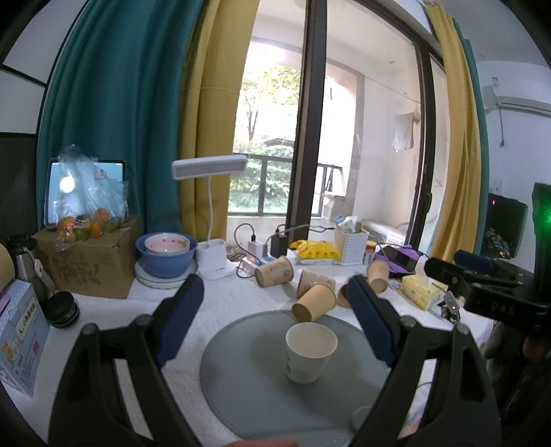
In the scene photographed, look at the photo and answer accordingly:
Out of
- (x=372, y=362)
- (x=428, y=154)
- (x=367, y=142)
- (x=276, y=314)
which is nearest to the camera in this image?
(x=372, y=362)

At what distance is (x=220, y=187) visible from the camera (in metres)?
0.542

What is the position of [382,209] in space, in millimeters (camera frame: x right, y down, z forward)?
(1412, -172, 2474)

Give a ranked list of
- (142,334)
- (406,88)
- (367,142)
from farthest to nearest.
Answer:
(367,142) > (406,88) > (142,334)

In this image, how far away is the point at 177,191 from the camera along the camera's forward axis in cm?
51.1

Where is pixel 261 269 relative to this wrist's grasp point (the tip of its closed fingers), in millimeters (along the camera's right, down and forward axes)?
(-29, 79, 379)

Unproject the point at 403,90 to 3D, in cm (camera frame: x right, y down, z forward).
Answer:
(141.8, -143.4, 162.1)

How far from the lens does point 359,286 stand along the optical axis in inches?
3.91

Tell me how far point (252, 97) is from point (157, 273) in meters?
2.067

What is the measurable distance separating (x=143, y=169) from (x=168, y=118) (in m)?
0.176

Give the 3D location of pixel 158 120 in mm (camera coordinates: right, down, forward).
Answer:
(-278, -247, 411)

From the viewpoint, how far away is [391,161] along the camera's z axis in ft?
7.220

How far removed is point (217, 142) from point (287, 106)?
1.936 meters

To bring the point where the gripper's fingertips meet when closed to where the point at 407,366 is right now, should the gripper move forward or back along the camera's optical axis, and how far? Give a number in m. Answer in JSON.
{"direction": "back", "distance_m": 0.083}

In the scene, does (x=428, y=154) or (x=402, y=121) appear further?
(x=402, y=121)

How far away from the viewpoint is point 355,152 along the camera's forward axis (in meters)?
2.224

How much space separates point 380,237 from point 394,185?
685 mm

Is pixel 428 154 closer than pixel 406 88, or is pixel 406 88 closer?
pixel 428 154

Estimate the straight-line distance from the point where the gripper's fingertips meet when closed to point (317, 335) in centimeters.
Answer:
18.7

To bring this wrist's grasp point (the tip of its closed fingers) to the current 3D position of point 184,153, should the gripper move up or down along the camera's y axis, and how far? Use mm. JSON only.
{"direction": "up", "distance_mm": 205}

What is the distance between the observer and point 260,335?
1.138ft

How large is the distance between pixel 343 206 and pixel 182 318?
2.471m

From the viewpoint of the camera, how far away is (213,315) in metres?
0.384

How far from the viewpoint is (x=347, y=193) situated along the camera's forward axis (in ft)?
7.705

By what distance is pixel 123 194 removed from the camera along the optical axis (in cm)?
43.3

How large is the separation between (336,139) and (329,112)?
0.331 metres

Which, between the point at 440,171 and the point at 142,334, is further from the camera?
the point at 440,171
